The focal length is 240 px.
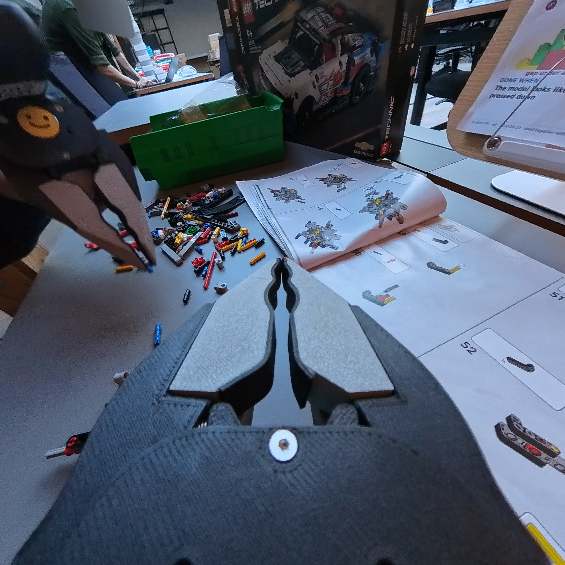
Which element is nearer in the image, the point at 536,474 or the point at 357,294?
the point at 536,474

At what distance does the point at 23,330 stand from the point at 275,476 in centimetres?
36.4

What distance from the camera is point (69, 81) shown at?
3.044 feet

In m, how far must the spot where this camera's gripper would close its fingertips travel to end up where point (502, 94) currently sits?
0.302

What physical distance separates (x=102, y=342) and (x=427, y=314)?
0.304 m

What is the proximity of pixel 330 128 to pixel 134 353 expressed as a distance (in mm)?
510

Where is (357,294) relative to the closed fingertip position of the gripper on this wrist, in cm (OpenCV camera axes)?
(7.1, 2.5, 6.9)

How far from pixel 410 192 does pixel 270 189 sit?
220mm

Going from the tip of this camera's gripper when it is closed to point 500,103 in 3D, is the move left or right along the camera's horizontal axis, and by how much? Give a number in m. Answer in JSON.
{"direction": "right", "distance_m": 0.225}

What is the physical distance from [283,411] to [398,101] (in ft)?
1.532

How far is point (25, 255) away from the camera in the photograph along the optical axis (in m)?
0.313

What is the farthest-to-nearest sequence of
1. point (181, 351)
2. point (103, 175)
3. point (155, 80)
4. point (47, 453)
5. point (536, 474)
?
point (155, 80) > point (103, 175) > point (47, 453) > point (536, 474) > point (181, 351)

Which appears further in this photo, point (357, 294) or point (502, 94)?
point (502, 94)

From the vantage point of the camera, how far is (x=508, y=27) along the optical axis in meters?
0.240

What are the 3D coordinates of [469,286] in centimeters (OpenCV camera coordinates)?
(16.5, 0.3, 20.9)

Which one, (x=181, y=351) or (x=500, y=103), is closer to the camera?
(x=181, y=351)

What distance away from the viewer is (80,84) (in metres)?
1.021

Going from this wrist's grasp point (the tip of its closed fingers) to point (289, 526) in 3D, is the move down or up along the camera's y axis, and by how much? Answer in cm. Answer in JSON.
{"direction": "down", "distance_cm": 5.5}

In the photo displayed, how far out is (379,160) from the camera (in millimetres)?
429

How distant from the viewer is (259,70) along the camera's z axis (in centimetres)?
54.5

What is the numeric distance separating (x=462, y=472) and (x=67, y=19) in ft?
9.950

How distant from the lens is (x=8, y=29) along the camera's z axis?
0.134 m

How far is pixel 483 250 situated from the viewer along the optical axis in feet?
0.772

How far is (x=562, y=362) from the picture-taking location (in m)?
0.157

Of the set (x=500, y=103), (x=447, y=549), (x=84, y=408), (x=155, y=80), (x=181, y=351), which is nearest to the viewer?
(x=447, y=549)

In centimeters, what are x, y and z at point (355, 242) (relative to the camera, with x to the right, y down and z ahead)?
(8.0, -4.3, 25.9)

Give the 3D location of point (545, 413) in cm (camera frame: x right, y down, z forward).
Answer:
(15.5, 7.7, 14.0)
